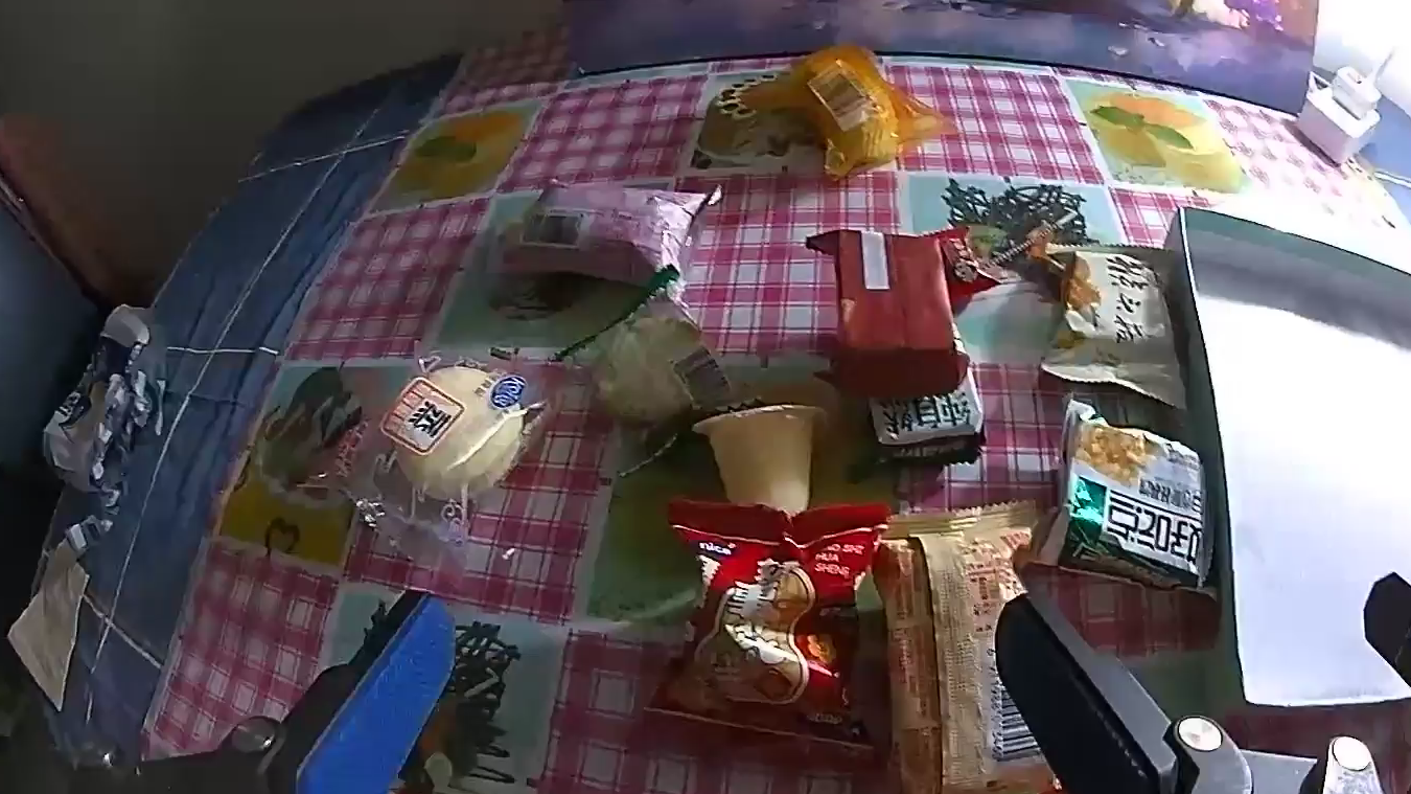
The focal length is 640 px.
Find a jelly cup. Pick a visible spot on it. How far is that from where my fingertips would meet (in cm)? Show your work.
Where the fingertips would meet: at (719, 580), depth ≈ 13.1 cm
Jelly cup: at (766, 454), depth ≈ 21.7 cm
Ahead = object depth - fingertip depth = 21.7 - 13.1 = 8.6 cm
Right of the fingertips ≈ 1.6 cm
Down from the fingertips ≈ -2.1 cm
Straight-line distance = √(ahead² + right² + down²) = √(8.6² + 1.6² + (-2.1)²) = 9.0 cm
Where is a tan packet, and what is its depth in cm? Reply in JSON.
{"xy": [944, 658], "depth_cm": 16.6}
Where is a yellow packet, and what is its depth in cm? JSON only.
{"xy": [850, 109], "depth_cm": 29.2}
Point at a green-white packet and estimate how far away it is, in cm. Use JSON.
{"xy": [1137, 496], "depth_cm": 18.7}
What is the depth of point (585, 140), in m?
0.389
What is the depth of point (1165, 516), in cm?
18.1
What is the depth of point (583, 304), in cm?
31.1
